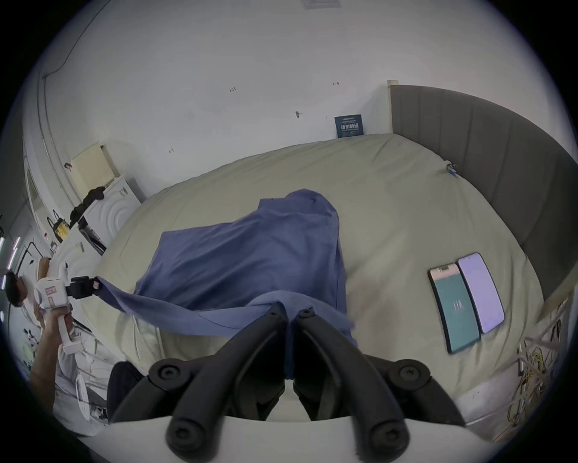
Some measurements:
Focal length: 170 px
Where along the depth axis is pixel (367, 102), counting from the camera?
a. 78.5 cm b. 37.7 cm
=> a
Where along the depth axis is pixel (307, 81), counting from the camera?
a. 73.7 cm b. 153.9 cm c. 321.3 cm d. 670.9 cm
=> a
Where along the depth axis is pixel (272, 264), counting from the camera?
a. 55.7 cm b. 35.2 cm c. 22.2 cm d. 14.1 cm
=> b
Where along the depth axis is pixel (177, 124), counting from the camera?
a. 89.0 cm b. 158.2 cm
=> a
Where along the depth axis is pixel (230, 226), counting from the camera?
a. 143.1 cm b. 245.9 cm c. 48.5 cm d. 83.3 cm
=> c
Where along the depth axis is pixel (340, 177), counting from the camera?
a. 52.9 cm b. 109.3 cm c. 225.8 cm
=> a
